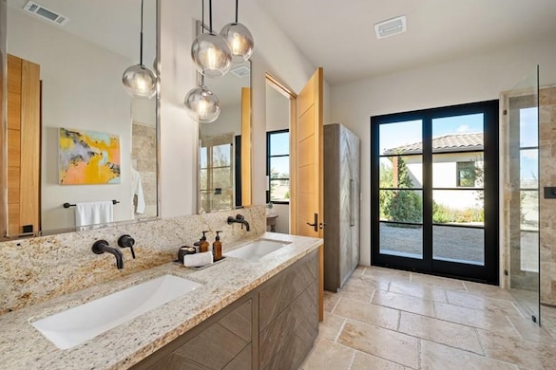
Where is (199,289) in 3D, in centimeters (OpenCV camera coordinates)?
(-35, 46, 104)

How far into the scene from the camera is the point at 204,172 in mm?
1736

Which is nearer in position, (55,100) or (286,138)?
(55,100)

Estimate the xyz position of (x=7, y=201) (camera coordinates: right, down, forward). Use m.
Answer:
(-1.03, 0.06, 0.92)

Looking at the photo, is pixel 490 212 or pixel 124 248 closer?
pixel 124 248

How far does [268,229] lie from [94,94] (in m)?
2.95

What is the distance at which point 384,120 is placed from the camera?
3.82m

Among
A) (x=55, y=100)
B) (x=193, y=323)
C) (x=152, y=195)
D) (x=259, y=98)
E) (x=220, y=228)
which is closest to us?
(x=193, y=323)

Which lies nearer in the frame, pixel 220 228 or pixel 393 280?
pixel 220 228

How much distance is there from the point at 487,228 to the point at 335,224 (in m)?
2.09

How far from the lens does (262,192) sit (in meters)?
2.37

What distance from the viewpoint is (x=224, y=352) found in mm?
980

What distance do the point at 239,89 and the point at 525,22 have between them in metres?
3.15

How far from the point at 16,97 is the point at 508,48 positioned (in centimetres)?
466

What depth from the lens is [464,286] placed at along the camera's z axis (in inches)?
119

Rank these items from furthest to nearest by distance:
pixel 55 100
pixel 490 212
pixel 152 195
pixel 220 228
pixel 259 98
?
pixel 490 212 > pixel 259 98 > pixel 220 228 > pixel 152 195 > pixel 55 100

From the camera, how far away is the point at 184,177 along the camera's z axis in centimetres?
160

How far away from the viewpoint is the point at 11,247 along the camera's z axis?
2.91ft

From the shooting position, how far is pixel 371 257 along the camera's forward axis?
3.84 m

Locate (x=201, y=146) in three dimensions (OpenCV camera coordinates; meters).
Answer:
(-0.54, -0.27, 1.70)

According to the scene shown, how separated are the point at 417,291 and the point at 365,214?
4.33 feet

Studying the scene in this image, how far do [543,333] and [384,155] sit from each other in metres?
2.61

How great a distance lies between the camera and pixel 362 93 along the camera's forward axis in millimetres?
3925
